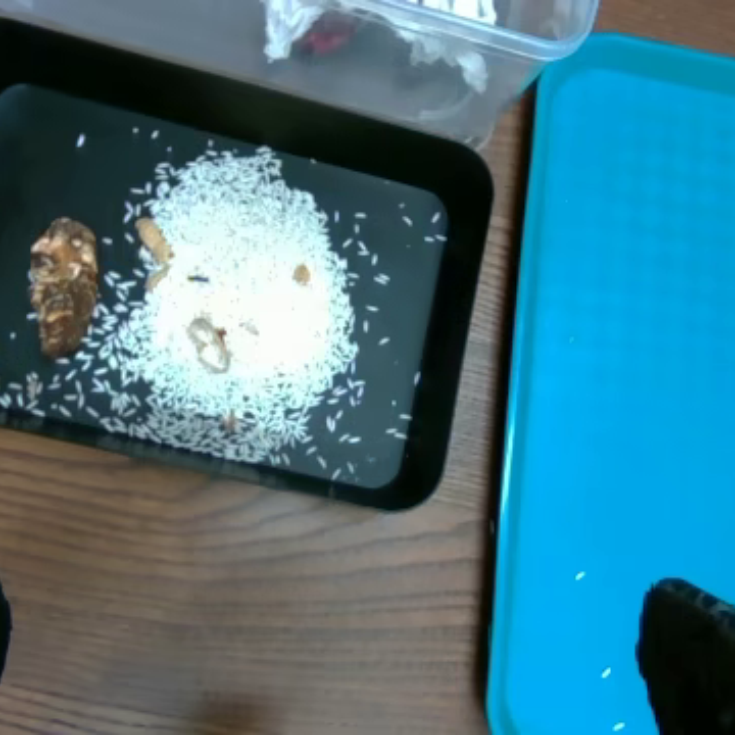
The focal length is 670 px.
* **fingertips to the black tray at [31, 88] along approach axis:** 11.8 in
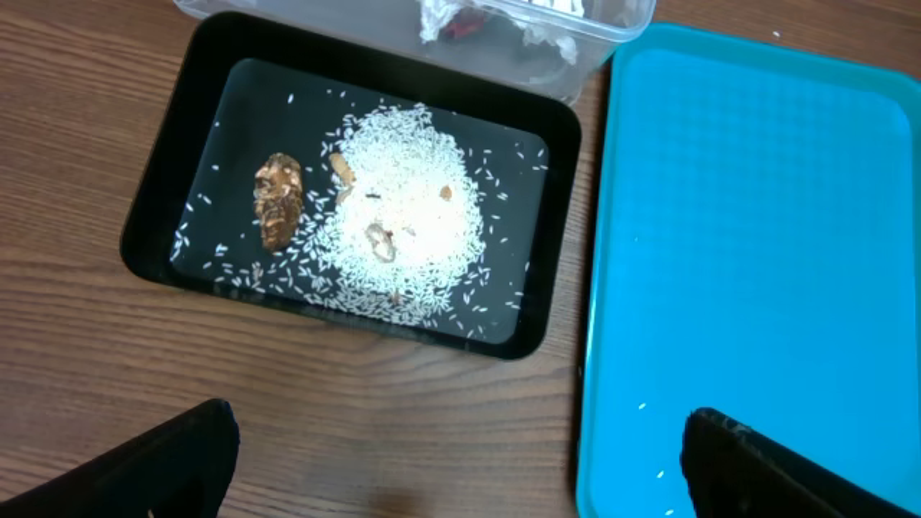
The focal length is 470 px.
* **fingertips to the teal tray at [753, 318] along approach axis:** 9.4 in
